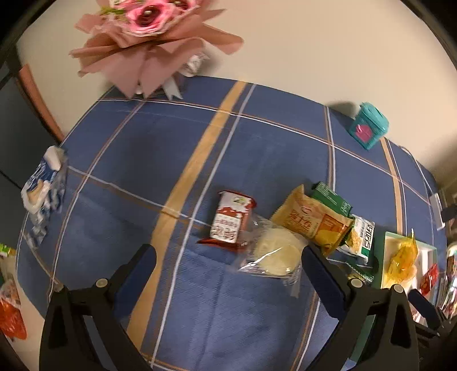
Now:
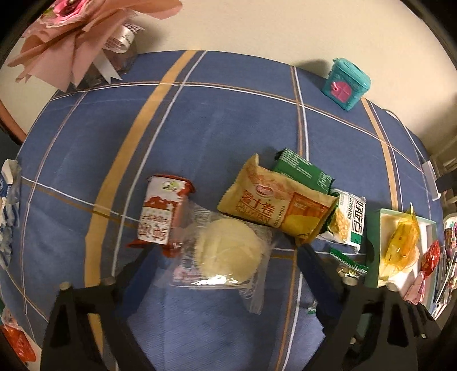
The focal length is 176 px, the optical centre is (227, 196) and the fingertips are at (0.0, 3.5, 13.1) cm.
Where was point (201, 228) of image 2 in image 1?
[264, 233]
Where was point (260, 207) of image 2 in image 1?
[302, 222]
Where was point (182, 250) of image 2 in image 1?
[248, 247]
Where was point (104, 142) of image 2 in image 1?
[170, 154]
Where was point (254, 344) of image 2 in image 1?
[283, 330]
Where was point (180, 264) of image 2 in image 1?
[245, 258]
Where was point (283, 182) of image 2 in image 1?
[319, 206]
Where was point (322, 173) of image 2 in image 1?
[344, 202]
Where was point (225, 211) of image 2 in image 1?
[276, 223]
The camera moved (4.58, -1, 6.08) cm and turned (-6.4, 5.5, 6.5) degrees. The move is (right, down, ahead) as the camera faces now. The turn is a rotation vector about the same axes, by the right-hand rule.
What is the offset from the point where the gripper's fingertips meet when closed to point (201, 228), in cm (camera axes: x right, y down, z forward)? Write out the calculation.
Match in image 1: (264, 233)
Lens distortion: small
With the camera's turn undone = (264, 233) rotated by (6.4, -5.5, -6.5) degrees = (249, 209)
Disparity in x = 249 - 201 = 48 px
Pixels from centre = 249 - 227 = 22 px
Depth = (focal length × move right - pixels from centre × move ahead) / disparity = (176 × 4.58 - 22 × 6.08) / 48 = (806.08 - 133.76) / 48 = 672.32 / 48 = 14.0 cm
Right of the camera ≈ -2.1 cm
Down from the camera ≈ 2.7 cm
From the fingertips = (right, down, depth) - fingertips = (-2.1, 2.7, 14.0) - (0.0, 3.5, 13.1) = (-2.1, -0.8, 0.9) cm
Would the fingertips close on that exact spot? maybe
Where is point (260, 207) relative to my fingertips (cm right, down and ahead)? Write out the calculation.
Match in image 1: (302, 222)
Lens distortion: too large to triangulate
Depth by eye ≈ 15.2 cm
Right of the camera = (x - centre x) × depth / focal length = (260 - 227) × 15.2 / 176 = 2.8 cm
Down from the camera = (y - centre y) × depth / focal length = (207 - 196) × 15.2 / 176 = 0.9 cm
From the fingertips = (right, down, depth) - fingertips = (2.8, 0.9, 15.2) - (0.0, 3.5, 13.1) = (2.8, -2.6, 2.1) cm
Would the fingertips close on that exact spot? no
